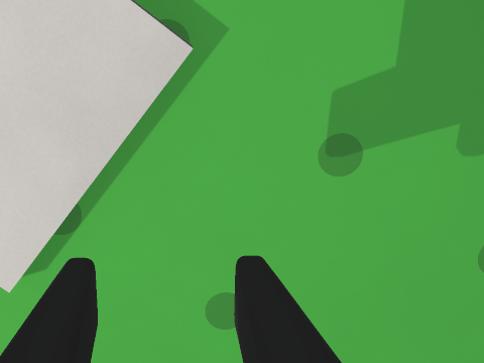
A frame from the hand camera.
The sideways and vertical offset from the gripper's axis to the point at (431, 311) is 0.08m right and 0.04m down.
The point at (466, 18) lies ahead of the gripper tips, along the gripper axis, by 0.06m.
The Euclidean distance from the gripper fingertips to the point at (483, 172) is 0.10m.
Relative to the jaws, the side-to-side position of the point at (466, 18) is 0.08m right.
